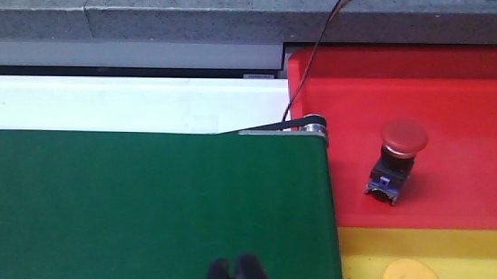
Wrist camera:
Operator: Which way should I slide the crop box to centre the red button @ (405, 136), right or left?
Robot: Right.
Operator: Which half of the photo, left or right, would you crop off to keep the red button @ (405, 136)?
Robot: Left.
